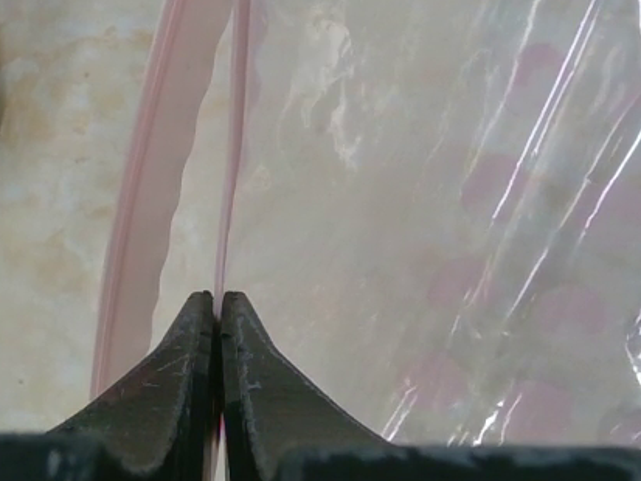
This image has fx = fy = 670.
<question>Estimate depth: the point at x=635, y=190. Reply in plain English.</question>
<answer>Somewhere near 27.9 cm.</answer>
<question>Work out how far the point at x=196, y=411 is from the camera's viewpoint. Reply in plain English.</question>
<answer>Around 8.9 cm.</answer>
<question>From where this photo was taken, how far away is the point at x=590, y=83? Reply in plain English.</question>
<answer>The depth is 28.3 cm.</answer>
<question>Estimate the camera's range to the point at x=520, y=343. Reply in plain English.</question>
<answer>Roughly 28.8 cm.</answer>
